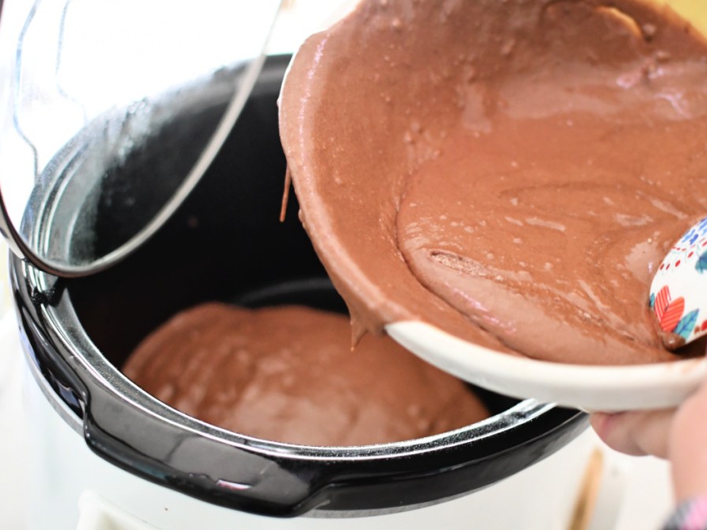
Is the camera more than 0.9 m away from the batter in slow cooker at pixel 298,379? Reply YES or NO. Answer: NO
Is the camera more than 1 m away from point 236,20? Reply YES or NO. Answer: NO
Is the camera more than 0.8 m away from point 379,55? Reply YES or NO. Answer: NO
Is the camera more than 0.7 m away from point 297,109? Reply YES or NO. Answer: NO
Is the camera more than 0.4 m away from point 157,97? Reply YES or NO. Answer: YES
